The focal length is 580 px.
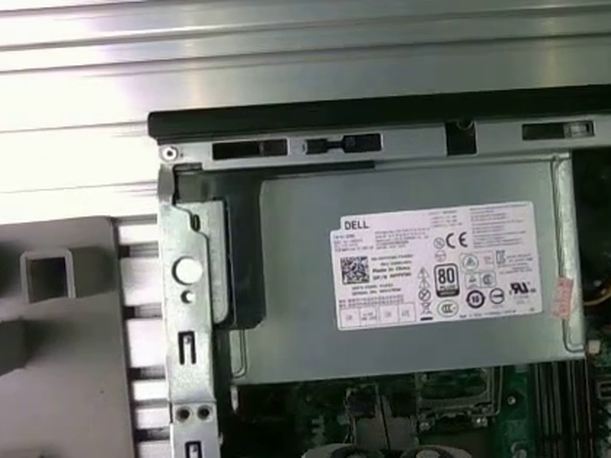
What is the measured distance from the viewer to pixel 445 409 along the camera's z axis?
34.8cm

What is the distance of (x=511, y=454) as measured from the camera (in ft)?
1.149

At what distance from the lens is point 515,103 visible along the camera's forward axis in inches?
7.94

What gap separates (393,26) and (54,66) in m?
0.223

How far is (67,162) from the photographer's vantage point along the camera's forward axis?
1.250 ft

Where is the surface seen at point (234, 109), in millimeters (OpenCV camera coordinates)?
(-25, -43, 207)

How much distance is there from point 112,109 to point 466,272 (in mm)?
266

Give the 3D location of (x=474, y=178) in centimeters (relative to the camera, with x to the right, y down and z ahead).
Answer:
(6.4, -1.9, 21.2)

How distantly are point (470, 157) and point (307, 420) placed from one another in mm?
214

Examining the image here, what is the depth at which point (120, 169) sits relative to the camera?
37.9 cm

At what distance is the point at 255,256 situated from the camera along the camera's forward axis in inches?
8.39

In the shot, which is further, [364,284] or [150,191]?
[150,191]

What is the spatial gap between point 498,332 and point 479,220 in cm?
4.3

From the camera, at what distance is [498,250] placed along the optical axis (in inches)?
8.35

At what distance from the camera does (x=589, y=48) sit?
0.365m

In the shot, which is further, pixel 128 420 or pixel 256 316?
pixel 128 420

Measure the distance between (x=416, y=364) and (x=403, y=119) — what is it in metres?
0.090

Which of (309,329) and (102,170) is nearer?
(309,329)

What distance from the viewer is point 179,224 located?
203 mm

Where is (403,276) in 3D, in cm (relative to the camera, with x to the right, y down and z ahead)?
(3.7, 1.8, 21.4)

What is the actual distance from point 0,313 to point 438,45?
1.082 ft
